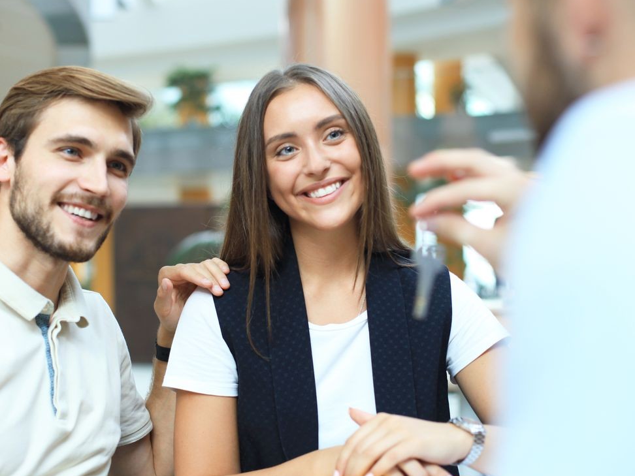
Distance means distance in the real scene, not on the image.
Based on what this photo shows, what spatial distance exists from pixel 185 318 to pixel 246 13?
20.0 metres

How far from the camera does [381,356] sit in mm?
1858

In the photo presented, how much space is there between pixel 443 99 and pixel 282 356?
1567 cm

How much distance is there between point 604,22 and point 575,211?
178 millimetres

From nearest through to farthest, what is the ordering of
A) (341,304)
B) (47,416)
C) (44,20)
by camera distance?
(47,416) < (341,304) < (44,20)

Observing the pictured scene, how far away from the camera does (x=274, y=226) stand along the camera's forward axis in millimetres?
2041

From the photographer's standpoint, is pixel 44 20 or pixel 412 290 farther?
pixel 44 20

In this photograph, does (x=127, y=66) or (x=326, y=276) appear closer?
(x=326, y=276)

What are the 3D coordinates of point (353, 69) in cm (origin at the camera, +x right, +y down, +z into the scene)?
(34, -163, 778)

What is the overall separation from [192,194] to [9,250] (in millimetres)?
19866

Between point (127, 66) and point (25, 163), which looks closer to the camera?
point (25, 163)

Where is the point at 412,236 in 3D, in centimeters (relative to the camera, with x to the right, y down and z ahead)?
(34, 0, 287)

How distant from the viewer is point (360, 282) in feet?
6.60

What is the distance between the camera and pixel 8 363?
160cm

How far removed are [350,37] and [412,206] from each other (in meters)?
7.06

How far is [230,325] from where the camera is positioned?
73.1 inches

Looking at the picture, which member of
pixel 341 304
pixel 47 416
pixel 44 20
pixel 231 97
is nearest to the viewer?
pixel 47 416

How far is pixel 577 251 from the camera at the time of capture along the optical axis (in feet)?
1.82

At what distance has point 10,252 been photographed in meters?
1.72

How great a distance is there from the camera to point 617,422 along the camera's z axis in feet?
1.82

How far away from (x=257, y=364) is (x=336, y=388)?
0.19 m

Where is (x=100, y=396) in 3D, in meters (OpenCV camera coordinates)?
(-0.48, 0.35, 1.78)

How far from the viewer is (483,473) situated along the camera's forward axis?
1.49 m
